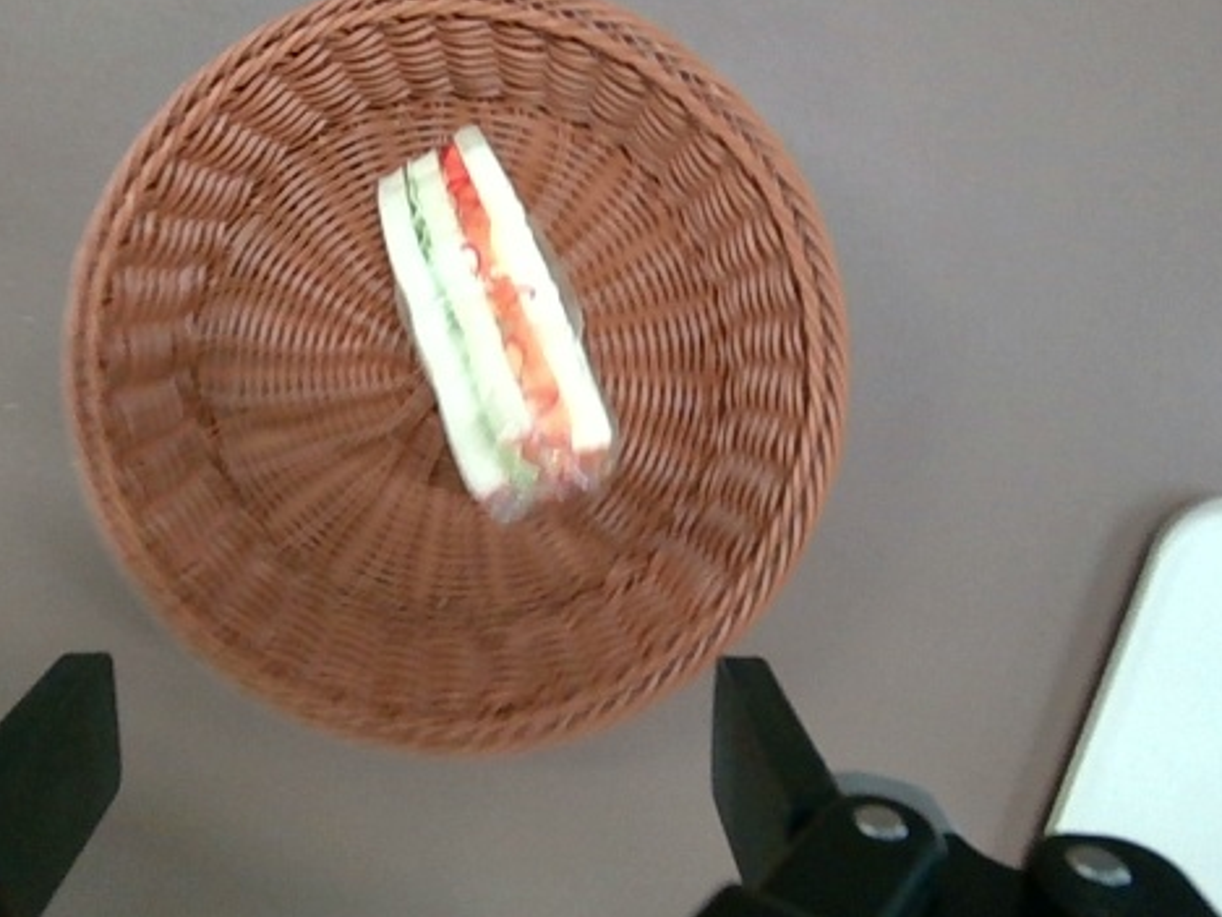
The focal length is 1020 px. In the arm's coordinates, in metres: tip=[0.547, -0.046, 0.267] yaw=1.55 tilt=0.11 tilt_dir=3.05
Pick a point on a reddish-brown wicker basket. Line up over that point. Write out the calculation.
Reddish-brown wicker basket: at (278, 497)
Going straight down, the gripper lands at: (461, 436)
Gap right in the image ≈ -0.077 m
Gap up in the image ≈ -0.023 m
Image right, in the arm's axes = (cos(yaw), sin(yaw)) = (cos(1.55), sin(1.55)) = (0.021, 1.000)
Image up, in the arm's axes = (-sin(yaw), cos(yaw)) = (-1.000, 0.021)
Move = gap right × image right + gap up × image up = -0.077 × (0.021, 1.000) + (-0.023) × (-1.000, 0.021) = (0.021, -0.077) m
New position = tip + move = (0.547, -0.046) + (0.021, -0.077) = (0.568, -0.123) m
Length of the move = √(0.021² + (-0.077)²) = 0.080 m
Lined up already (within 0.02 m)? 0.080 ≥ 0.02, so no
